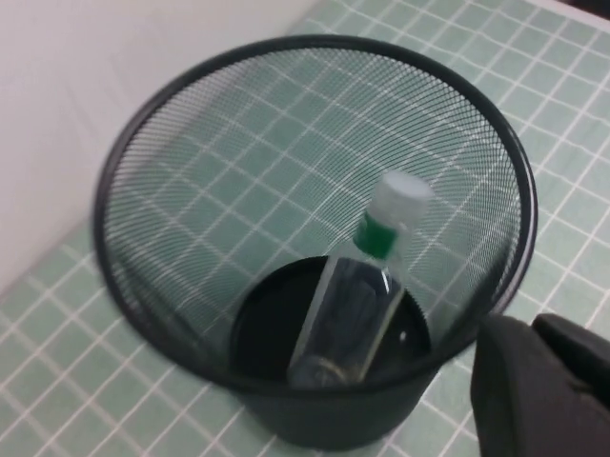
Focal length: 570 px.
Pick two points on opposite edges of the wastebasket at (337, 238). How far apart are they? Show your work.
True span ~ 23.6 cm
Edge pixels: (168, 84), (460, 350)
Span in pixels = sqrt((460 - 168)**2 + (350 - 84)**2) = 395 px
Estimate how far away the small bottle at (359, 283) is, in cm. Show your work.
True span ~ 6.1 cm
Edge pixels: (324, 270), (401, 299)
Span in pixels = sqrt((401 - 324)**2 + (299 - 270)**2) = 82 px
Depth = focal length * true span / span in pixels = 570 * 6.1 / 82 = 42.4 cm
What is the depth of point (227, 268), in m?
0.603
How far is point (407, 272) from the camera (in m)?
0.576
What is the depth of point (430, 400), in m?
0.511
